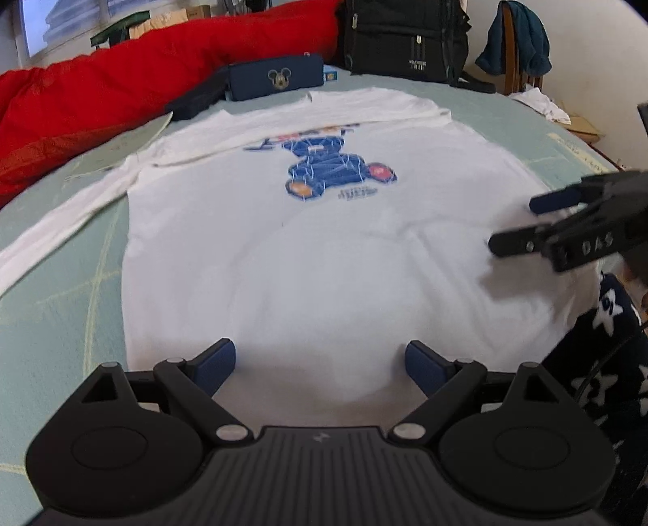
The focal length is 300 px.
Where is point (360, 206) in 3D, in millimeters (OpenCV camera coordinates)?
(31, -52, 231)

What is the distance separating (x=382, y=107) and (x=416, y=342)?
380mm

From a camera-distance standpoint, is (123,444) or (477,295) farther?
(477,295)

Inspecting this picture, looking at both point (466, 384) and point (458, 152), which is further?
point (458, 152)

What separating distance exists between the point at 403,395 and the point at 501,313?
85mm

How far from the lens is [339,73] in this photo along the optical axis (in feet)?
2.126

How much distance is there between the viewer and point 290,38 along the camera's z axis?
59.9 centimetres

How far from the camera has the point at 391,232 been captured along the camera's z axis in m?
0.210

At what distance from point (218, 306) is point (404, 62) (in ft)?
2.473

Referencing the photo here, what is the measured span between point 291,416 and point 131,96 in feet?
2.260

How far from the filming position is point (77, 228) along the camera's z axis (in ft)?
0.792

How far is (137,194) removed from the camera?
269mm

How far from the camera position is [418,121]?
35.2 cm

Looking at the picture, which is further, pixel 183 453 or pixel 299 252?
pixel 299 252

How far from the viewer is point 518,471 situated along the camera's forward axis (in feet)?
0.135

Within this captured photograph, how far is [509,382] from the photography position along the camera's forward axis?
0.267 ft

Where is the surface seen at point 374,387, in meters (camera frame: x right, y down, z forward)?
(0.026, 0.056, 0.139)

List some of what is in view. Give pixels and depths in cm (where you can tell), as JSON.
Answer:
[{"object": "white long-sleeve shirt", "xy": [324, 251], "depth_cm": 19.9}, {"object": "teal garment", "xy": [532, 46]}]
